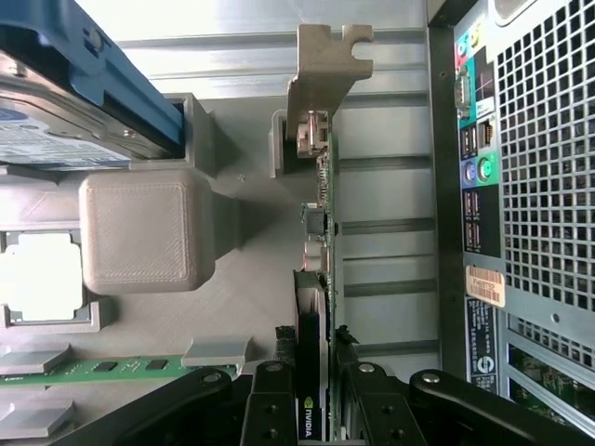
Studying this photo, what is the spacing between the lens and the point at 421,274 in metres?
0.24

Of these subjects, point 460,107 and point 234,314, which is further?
point 234,314

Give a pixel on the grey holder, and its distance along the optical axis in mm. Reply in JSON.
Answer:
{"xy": [140, 232], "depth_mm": 87}

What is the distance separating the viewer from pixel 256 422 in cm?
7.8

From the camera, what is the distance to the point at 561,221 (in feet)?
0.46

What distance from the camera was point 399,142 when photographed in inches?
9.17

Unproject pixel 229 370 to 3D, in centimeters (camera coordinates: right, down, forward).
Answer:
(-3.9, 8.2, 20.9)

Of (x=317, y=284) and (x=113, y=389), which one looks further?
(x=113, y=389)

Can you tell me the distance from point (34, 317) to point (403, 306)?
224 mm

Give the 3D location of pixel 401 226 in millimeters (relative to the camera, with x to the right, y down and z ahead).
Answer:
(67, -1, 235)

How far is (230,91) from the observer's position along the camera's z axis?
23.0cm

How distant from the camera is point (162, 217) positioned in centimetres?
8.7

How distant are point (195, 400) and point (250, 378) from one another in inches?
0.79

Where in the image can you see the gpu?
[323, 181]

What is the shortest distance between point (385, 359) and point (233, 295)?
0.11m

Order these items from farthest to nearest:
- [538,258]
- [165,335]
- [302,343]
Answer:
[165,335]
[538,258]
[302,343]

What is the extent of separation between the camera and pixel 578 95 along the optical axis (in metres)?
0.13

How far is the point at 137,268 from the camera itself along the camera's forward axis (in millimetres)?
87

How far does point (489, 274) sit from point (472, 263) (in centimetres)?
1.7
